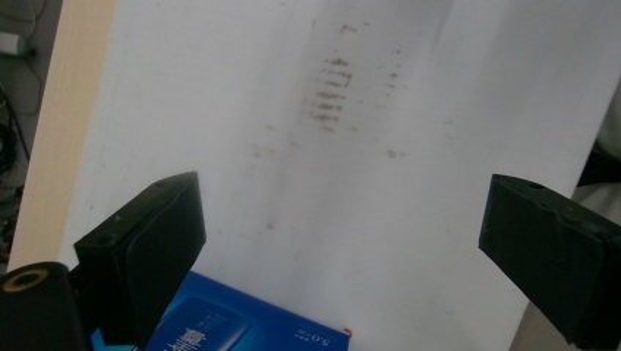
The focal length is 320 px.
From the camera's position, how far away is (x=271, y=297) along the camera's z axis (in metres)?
0.34

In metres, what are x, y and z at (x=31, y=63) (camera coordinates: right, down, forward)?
(-1.060, -0.426, 1.198)

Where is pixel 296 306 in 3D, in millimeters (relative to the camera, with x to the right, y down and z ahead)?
(-15, 137, 332)

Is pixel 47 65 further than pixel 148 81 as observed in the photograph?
Yes

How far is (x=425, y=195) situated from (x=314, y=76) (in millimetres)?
159

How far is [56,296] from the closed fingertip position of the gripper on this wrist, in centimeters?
8.1

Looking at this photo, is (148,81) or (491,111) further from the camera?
(148,81)

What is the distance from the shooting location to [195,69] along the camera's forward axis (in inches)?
13.38

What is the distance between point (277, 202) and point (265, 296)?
0.10 metres

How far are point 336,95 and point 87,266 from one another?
280mm

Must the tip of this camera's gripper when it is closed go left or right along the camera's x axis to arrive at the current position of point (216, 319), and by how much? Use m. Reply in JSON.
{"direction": "left", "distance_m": 0.094}

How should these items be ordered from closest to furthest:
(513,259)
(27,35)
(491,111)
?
(513,259)
(491,111)
(27,35)

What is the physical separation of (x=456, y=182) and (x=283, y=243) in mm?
181

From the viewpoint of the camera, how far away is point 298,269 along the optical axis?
330 millimetres

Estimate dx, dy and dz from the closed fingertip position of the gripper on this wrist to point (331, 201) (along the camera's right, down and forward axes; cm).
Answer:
(1.1, 1.8, 20.7)

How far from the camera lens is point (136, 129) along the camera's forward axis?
35.7cm

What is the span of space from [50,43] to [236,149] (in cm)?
130.6

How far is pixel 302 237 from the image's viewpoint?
0.33 m

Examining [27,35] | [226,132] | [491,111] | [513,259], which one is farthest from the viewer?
[27,35]

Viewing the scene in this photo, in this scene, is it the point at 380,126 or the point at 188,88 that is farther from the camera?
the point at 188,88

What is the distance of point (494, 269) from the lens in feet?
0.97

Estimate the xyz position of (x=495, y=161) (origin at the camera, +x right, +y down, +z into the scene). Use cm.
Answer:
(17.0, -1.3, 29.1)

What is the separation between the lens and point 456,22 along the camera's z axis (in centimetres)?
29.1

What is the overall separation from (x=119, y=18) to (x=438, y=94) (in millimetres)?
354

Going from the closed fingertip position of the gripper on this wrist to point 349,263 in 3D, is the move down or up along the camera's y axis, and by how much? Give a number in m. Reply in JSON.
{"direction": "down", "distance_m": 0.081}

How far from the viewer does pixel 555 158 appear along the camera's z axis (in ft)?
0.93

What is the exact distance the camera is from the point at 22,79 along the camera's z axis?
3.977ft
